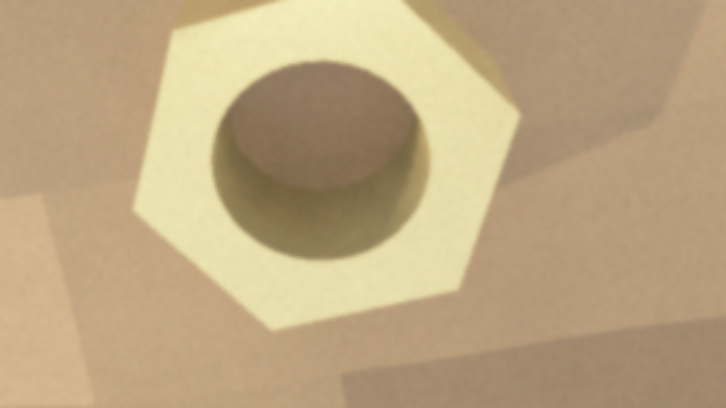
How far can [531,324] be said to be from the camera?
0.162 m

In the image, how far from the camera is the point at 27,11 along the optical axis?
0.140 meters

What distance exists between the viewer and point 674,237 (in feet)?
0.514

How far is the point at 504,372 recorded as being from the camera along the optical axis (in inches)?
6.48

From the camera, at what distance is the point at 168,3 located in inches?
5.53

